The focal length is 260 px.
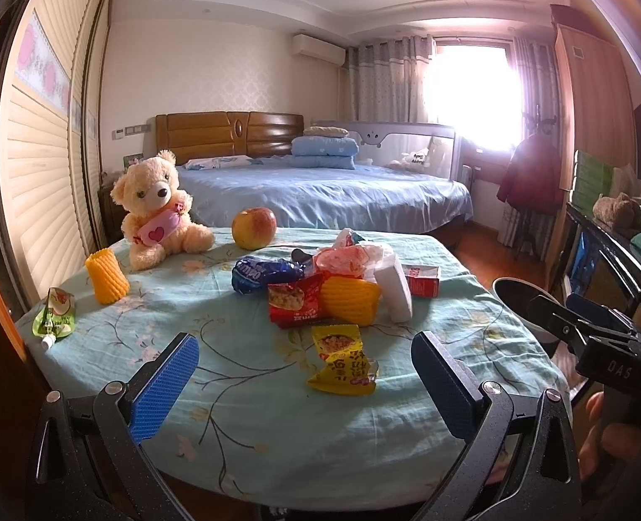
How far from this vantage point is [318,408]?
0.670 feet

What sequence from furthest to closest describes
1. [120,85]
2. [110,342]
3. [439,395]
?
1. [120,85]
2. [110,342]
3. [439,395]

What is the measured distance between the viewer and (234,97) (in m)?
2.275

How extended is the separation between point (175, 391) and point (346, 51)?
4102mm

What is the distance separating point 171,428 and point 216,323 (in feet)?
0.503

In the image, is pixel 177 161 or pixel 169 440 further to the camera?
pixel 177 161

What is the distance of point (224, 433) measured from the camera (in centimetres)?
17.1

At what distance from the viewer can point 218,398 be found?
0.659ft

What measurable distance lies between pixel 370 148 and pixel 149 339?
257.2 centimetres

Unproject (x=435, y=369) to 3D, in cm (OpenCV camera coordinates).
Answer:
(4.5, 4.1, 8.5)

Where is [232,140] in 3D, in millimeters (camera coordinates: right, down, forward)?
(-902, -1261, 2385)

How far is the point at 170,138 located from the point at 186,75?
28.57 inches

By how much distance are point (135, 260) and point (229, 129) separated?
245.0cm

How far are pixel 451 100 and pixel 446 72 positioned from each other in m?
0.373

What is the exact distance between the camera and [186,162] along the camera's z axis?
2.109 metres

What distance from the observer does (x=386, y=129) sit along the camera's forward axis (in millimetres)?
2181

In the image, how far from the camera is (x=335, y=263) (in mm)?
334

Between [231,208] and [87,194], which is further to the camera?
[87,194]

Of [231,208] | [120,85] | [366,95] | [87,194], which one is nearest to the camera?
[231,208]

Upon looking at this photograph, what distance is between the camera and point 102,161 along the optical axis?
159.6 centimetres

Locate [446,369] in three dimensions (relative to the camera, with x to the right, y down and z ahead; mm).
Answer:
(45, 39, 78)

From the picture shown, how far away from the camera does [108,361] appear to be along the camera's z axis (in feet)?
0.672

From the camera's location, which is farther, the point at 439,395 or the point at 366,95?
the point at 366,95
